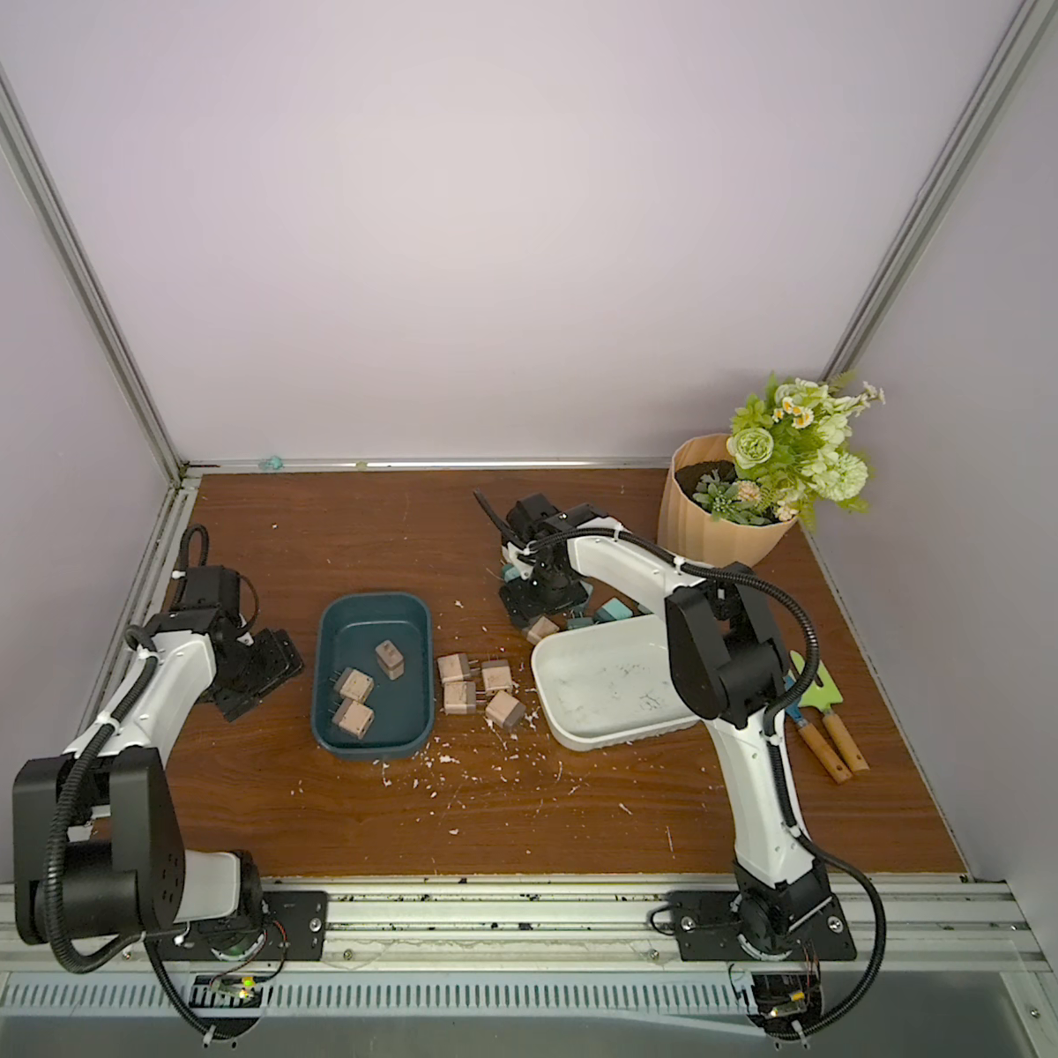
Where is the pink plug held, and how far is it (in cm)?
(353, 682), 91.6 cm
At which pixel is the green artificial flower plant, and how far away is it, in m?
(787, 447), 0.871 m
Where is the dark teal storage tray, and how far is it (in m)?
(352, 627), 0.995 m
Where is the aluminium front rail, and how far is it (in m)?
(936, 927), 0.757 m
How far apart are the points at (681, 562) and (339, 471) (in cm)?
77.6
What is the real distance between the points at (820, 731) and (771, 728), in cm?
36.9
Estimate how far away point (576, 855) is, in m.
0.800
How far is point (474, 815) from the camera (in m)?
0.831
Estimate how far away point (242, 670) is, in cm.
74.7
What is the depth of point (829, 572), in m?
1.133
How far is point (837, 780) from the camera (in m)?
0.844
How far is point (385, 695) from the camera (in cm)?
94.2
